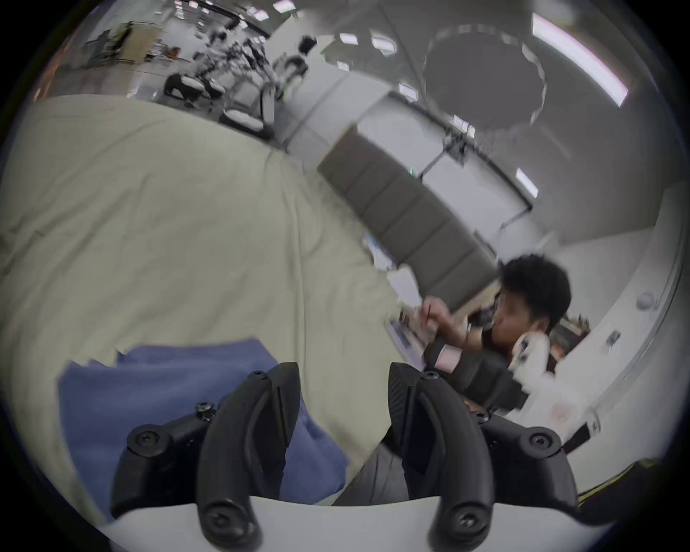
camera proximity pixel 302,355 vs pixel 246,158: Pixel 302,355.
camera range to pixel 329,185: 109.5 cm.
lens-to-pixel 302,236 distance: 50.5 cm.
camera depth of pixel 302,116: 270.0 cm.
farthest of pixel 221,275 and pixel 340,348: Pixel 340,348.
